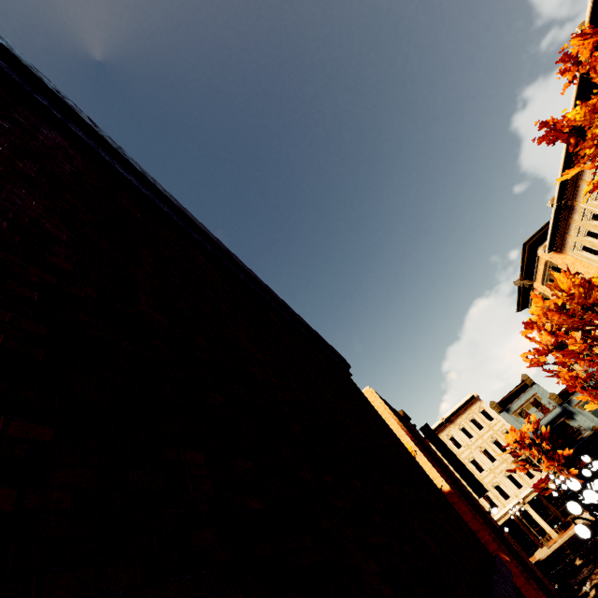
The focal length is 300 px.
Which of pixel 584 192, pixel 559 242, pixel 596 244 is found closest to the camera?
pixel 584 192

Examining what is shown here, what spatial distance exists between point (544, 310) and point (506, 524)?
29145mm

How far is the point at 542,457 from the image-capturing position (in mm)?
29609

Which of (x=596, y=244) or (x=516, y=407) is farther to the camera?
(x=516, y=407)

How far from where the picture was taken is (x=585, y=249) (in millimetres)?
21266

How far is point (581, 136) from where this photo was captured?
10203mm

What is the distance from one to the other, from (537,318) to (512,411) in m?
22.7

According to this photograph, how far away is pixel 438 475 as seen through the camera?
1423 cm

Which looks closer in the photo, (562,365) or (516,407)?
(562,365)

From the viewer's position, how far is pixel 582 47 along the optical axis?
8367 mm

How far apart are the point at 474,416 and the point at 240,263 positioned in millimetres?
40434

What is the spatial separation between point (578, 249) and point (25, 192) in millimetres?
29588

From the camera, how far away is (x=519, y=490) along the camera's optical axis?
3144 centimetres

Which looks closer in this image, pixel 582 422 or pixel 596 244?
pixel 596 244

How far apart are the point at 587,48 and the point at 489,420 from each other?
37586 mm

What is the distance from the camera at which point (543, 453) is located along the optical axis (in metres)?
31.7

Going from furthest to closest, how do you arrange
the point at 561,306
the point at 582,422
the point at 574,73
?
the point at 582,422 > the point at 561,306 > the point at 574,73

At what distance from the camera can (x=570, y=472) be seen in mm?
27922

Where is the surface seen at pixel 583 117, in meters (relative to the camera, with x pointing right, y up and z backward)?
(8.70, 5.56, -9.14)

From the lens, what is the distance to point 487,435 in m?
34.9

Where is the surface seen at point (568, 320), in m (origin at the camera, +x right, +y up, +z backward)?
(14.34, -1.12, -15.91)

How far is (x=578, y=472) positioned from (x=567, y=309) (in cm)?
2510

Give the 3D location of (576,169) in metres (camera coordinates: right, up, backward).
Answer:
(9.87, 4.60, -10.62)
